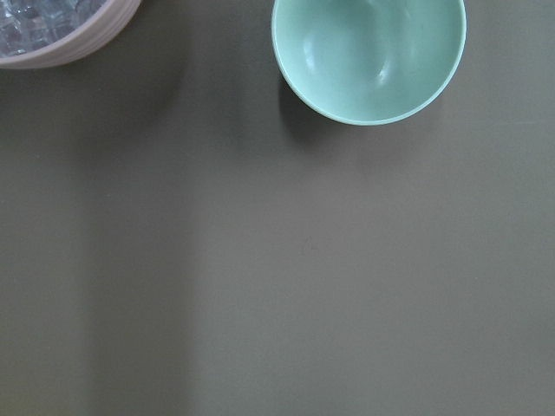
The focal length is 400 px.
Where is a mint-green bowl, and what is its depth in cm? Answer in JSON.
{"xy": [368, 57], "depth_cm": 33.1}
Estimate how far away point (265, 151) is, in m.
0.340
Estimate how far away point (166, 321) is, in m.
0.348
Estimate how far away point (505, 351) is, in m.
0.356
